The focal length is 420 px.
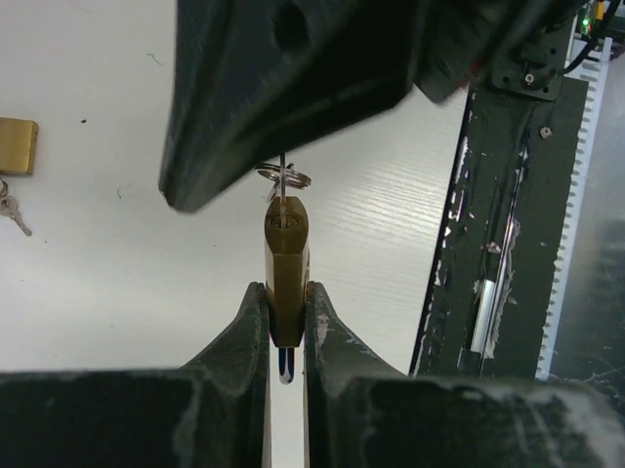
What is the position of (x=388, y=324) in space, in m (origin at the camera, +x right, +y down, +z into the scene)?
(0.071, 0.086, 0.404)

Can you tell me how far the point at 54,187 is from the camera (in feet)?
1.274

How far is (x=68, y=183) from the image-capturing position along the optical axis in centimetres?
39.0

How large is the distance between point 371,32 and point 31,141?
39.5cm

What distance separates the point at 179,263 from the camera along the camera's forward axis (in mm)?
393

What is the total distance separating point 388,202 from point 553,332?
0.203 m

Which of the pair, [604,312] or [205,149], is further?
[604,312]

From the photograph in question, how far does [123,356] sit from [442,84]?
377 millimetres

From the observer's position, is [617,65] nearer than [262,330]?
No

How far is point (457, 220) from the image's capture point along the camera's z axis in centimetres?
41.4

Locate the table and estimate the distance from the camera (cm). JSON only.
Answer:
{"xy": [119, 292], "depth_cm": 38.8}

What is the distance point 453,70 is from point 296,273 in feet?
0.214

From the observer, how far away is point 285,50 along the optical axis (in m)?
0.076

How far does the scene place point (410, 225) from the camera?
16.19 inches

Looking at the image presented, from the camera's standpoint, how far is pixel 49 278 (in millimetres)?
384

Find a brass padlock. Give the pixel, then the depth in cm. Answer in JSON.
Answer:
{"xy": [286, 244], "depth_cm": 11.4}

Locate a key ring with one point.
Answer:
(284,177)

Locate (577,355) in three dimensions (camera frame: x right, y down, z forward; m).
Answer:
(0.255, 0.117, 0.413)

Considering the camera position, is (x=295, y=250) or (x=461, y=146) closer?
(x=295, y=250)

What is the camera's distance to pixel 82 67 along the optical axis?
1.301 ft
